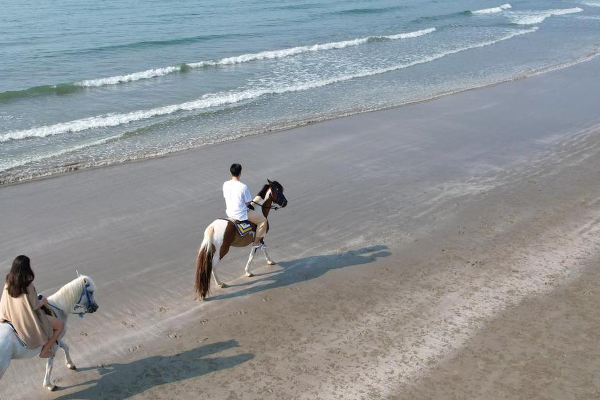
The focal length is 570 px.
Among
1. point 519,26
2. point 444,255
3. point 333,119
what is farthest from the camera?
point 519,26

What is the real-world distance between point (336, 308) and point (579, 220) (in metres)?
5.58

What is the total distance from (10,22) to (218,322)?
4032 cm

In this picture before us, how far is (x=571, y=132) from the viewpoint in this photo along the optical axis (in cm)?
1658

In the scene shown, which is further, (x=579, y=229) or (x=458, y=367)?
(x=579, y=229)

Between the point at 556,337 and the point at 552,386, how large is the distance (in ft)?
3.44

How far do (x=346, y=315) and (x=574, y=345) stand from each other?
115 inches

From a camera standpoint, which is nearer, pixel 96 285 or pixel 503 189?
pixel 96 285

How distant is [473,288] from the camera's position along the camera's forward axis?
8.71 metres

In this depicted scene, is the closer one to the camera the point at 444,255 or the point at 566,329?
the point at 566,329

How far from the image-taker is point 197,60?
94.7 ft

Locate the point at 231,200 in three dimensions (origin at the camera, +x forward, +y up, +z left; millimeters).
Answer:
(8549, 5, 1036)

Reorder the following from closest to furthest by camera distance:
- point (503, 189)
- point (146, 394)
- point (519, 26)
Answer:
point (146, 394)
point (503, 189)
point (519, 26)

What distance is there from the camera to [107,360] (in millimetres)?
7179

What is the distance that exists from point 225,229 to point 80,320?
2384 mm

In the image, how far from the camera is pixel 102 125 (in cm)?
1785

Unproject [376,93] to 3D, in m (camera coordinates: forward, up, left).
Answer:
(22.62, 4.27, -3.05)

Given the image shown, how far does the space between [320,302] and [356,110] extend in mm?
12497

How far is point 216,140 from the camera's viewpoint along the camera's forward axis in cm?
1641

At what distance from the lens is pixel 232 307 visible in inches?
327

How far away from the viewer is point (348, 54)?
31.7 metres

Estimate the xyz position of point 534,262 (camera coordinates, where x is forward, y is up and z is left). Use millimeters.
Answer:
(9465, -1022, -3847)

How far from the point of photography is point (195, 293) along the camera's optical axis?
8583mm
